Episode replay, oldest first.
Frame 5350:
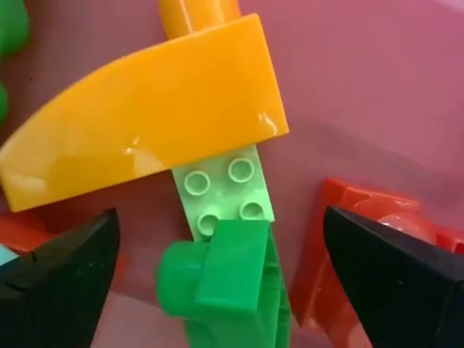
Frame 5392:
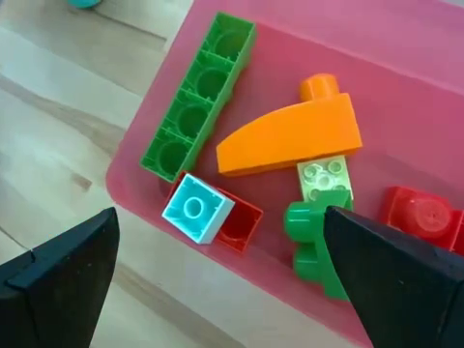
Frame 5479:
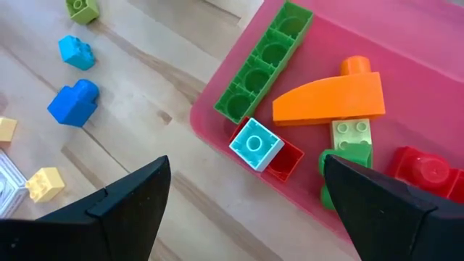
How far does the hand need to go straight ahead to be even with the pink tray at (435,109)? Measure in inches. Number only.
4.6
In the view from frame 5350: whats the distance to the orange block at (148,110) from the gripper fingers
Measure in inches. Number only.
1.9
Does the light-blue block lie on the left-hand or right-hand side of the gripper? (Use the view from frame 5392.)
left
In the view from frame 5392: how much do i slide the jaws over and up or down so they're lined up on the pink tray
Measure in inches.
right by 6.2, then up by 0.6
